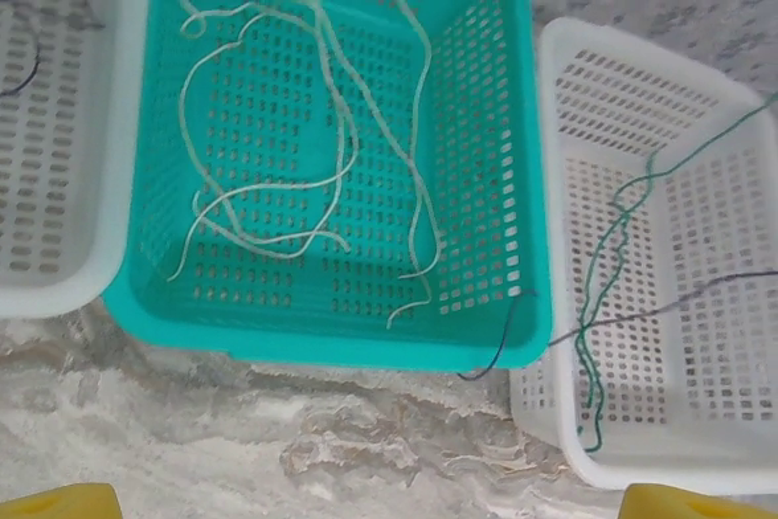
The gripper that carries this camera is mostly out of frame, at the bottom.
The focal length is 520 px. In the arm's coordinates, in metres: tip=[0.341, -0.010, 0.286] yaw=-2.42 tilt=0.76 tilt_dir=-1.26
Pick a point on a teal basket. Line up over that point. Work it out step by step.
Teal basket: at (487, 159)
Where the gripper would land: (223, 465)
Error right in the image ≈ 0.171 m
Error up in the image ≈ 0.217 m
Image right, in the arm's axes = (cos(yaw), sin(yaw)) = (cos(-2.42), sin(-2.42)) = (-0.751, -0.661)
Image up, in the arm's axes = (-sin(yaw), cos(yaw)) = (0.661, -0.751)
Move = error right × image right + error up × image up = 0.171 × (-0.751, -0.661) + 0.217 × (0.661, -0.751) = (0.015, -0.276) m
New position = tip + move = (0.341, -0.010) + (0.015, -0.276) = (0.356, -0.286) m
Length of the move = √(0.015² + (-0.276)²) = 0.276 m
Lined up before the move (within 0.02 m)? 0.276 ≥ 0.02, so no
